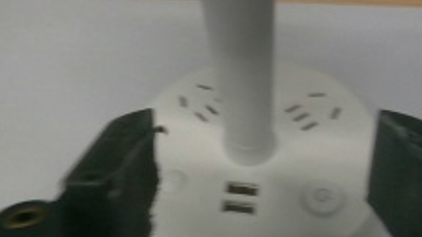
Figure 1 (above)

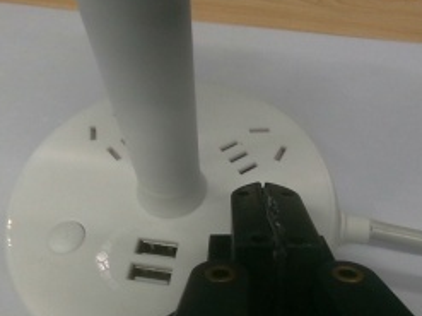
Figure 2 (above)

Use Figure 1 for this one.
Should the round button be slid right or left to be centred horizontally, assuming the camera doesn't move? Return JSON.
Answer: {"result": "left"}
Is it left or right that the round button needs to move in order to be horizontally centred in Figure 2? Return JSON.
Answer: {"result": "right"}
